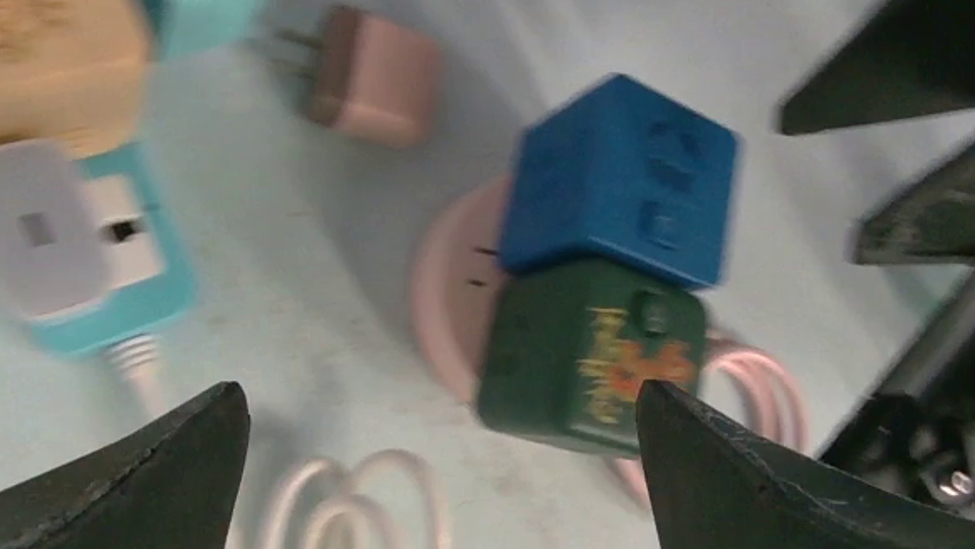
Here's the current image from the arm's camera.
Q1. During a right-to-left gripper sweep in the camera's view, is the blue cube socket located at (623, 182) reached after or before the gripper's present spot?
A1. Before.

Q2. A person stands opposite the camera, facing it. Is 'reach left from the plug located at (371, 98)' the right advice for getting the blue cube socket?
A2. Yes.

